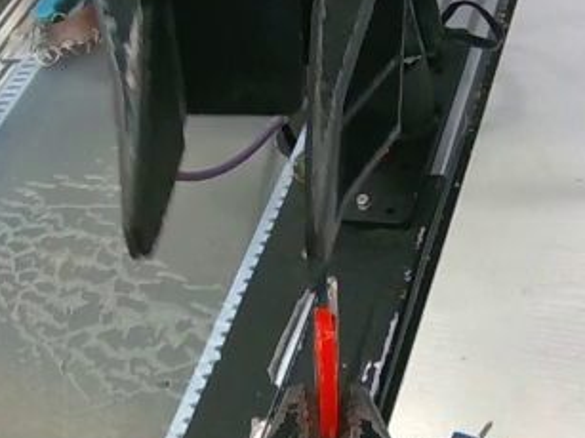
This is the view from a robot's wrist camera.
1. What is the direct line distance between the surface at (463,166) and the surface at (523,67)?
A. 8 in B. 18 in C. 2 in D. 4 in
D. 4 in
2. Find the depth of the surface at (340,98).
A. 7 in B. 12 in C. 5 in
A. 7 in
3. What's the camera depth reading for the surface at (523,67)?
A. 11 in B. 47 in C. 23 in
C. 23 in
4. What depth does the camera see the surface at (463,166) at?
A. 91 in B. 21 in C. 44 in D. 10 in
B. 21 in
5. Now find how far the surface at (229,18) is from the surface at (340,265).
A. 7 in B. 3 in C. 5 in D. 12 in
D. 12 in
